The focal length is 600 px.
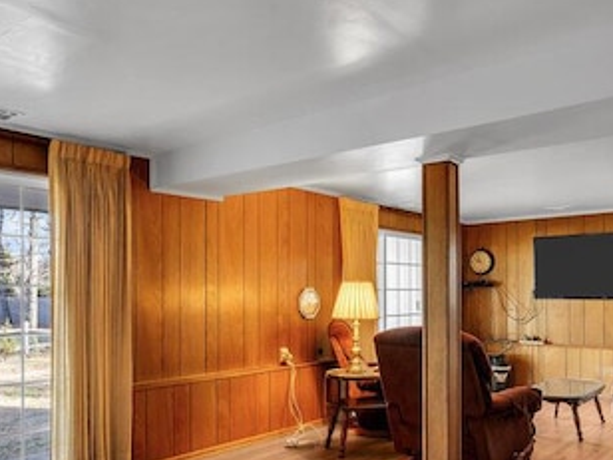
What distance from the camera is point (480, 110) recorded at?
2.78 metres

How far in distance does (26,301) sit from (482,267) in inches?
228

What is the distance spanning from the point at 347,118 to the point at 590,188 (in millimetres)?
3439

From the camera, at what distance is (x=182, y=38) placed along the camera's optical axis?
2521 millimetres

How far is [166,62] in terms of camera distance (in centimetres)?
278

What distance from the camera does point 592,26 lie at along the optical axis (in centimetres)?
239

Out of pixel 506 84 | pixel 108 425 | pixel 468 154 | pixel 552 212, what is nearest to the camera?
pixel 506 84

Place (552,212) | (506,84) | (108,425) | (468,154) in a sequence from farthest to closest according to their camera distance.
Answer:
1. (552,212)
2. (108,425)
3. (468,154)
4. (506,84)

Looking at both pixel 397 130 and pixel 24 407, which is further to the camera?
pixel 24 407

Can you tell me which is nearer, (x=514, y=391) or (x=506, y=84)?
(x=506, y=84)

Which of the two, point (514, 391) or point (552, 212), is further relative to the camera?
point (552, 212)

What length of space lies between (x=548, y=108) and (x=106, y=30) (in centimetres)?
181

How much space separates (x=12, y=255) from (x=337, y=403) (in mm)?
2642

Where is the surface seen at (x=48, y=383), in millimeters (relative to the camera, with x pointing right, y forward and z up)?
(-1717, 3959, -1033)

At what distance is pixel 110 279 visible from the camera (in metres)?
4.10

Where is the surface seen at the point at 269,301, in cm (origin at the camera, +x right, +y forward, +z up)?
(-33, 536, -66)

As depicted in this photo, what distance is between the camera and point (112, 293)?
410 centimetres

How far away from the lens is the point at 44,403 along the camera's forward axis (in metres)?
3.94

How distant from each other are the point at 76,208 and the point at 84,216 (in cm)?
7

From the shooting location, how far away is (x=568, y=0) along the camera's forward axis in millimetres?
2189

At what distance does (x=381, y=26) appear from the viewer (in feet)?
7.85

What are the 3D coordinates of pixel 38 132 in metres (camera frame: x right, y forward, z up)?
(-1.68, 3.88, 0.60)

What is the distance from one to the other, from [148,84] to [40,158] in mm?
1347
